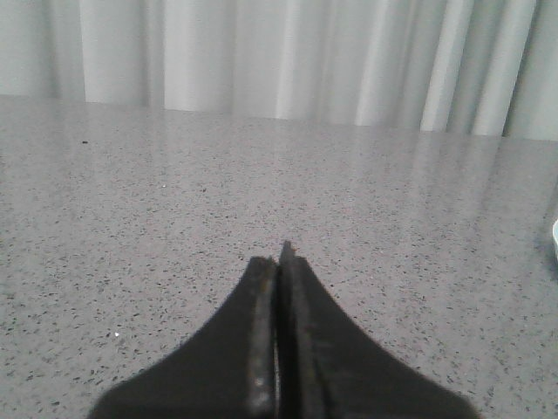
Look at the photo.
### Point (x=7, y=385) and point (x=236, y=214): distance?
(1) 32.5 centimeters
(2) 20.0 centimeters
(2) 20.0 centimeters

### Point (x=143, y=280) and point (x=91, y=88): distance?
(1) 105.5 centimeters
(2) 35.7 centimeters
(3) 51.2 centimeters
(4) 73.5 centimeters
(3) 51.2 centimeters

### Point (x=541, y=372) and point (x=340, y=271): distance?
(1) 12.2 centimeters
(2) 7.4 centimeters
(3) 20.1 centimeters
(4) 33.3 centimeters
(1) 12.2 centimeters

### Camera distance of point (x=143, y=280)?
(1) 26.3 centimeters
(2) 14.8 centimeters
(1) 26.3 centimeters

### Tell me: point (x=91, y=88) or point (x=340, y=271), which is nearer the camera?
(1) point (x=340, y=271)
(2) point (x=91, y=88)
(1) point (x=340, y=271)

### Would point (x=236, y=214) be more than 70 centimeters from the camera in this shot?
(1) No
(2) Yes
(1) No

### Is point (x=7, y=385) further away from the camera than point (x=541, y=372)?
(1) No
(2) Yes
(1) No

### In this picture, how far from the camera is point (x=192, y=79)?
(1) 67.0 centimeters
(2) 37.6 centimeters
(1) 67.0 centimeters

